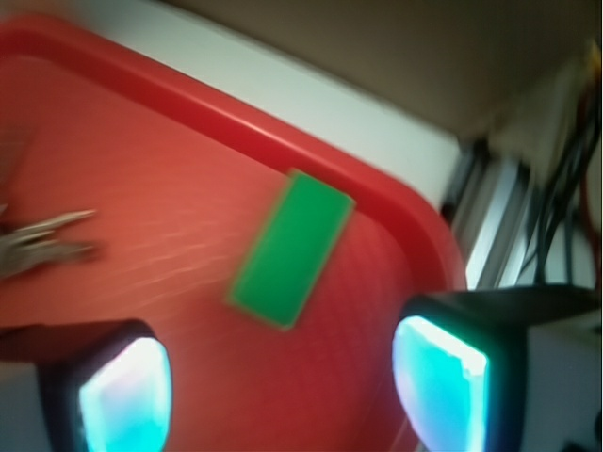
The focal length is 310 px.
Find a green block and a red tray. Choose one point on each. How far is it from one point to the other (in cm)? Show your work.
Green block: pixel (281, 270), depth ~ 12.9 cm
Red tray: pixel (181, 167), depth ~ 14.5 cm
Gap across the image ~ 6.6 cm
Depth gap = 14.5 - 12.9 = 1.6 cm
Distance = sqrt(gap across the image**2 + depth gap**2) = sqrt(6.6**2 + 1.6**2) = 6.8 cm
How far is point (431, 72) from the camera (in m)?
0.133
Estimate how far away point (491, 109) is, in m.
0.137
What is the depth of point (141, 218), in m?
0.139
